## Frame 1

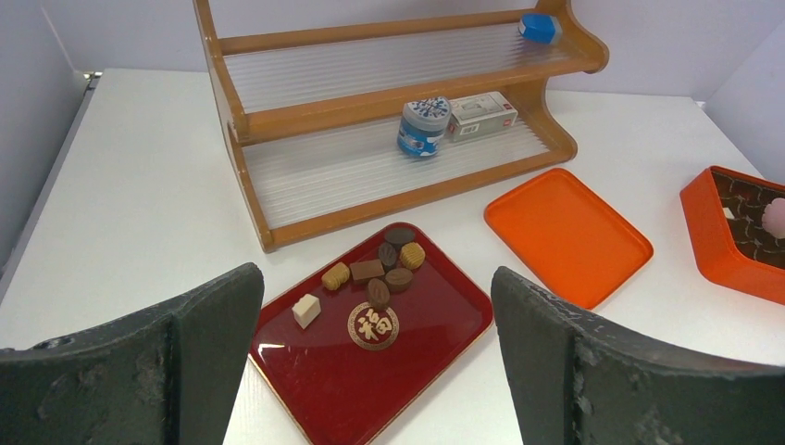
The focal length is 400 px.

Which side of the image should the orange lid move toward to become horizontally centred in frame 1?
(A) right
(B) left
(B) left
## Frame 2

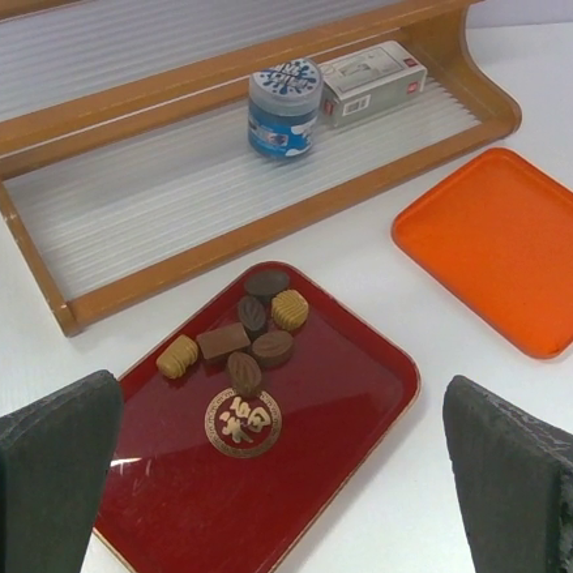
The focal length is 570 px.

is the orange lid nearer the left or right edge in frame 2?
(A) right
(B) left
(A) right
